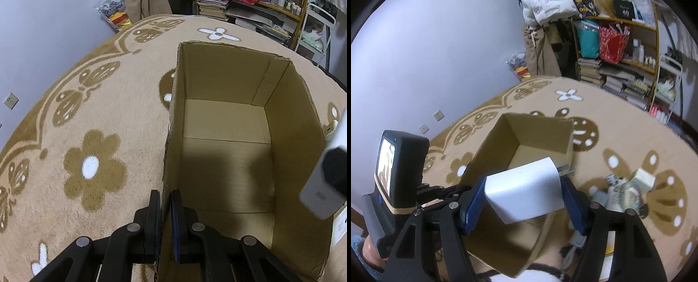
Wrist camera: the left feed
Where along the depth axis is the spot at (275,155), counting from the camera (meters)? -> Roughly 0.200 meters
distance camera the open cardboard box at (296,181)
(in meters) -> Roughly 0.142 meters
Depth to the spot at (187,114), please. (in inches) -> Roughly 9.6 inches
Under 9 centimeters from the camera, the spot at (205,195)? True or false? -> False
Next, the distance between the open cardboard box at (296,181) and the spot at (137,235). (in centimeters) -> Roughly 17.1 centimeters
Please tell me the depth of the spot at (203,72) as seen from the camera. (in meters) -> Roughly 0.202 meters
